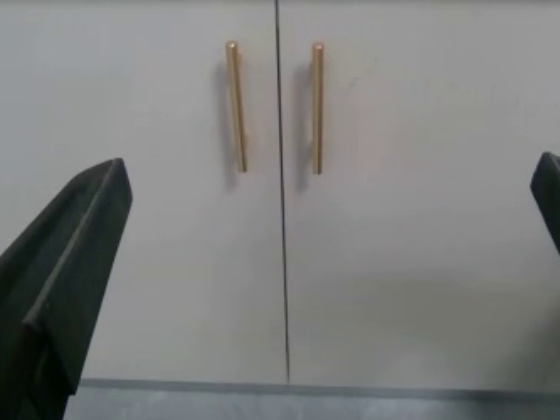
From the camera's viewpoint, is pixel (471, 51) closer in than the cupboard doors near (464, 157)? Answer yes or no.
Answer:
yes
